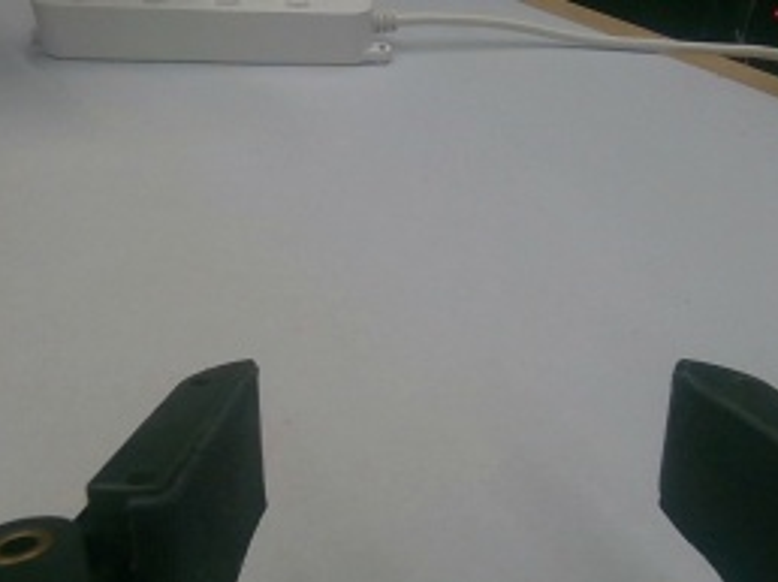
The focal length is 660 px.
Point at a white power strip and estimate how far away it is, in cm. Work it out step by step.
Position in the image: (197, 31)
Edge pixels: (37, 31), (372, 31)
Apparent size = 372 - 37 = 335 px
Physical size ~ 20.0 cm
Depth = focal length * physical size / apparent size = 660 * 20.0 / 335 = 39.4 cm
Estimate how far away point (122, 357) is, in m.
0.21
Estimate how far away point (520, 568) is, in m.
0.17
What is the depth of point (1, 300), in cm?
23.2
